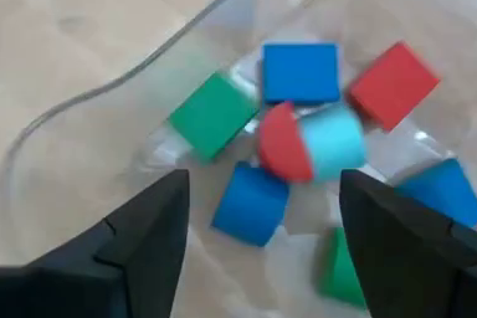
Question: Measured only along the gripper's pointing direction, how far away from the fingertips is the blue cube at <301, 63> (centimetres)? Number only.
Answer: 10.5

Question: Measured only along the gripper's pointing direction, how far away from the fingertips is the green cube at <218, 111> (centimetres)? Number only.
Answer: 9.4

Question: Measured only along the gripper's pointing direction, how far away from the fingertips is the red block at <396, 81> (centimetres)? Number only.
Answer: 10.3

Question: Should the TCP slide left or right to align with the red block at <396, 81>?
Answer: right

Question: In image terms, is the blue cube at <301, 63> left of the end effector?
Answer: no

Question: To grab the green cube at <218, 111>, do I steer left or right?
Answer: left

